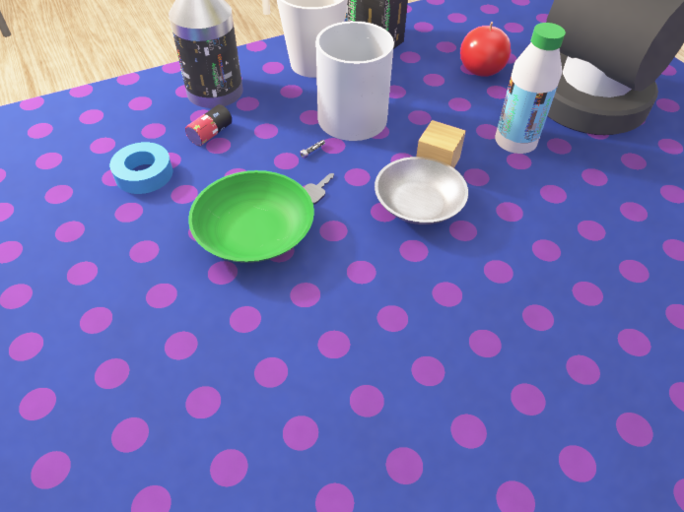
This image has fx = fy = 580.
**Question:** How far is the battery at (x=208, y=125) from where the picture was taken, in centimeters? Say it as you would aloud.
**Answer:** sixty-six centimetres

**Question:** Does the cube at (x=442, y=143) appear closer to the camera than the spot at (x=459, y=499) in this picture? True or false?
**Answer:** false

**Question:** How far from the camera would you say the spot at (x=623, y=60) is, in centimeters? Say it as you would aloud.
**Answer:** sixty-one centimetres

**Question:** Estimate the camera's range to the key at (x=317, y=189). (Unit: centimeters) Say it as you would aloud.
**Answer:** sixty-two centimetres

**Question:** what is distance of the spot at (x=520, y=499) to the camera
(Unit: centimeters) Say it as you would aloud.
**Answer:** forty-two centimetres

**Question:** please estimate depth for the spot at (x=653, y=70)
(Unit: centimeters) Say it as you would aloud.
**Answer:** sixty-four centimetres

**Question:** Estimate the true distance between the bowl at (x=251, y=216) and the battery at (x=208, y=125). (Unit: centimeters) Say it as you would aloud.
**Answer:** fourteen centimetres

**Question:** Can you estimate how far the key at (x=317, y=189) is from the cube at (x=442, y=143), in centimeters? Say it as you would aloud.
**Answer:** fourteen centimetres

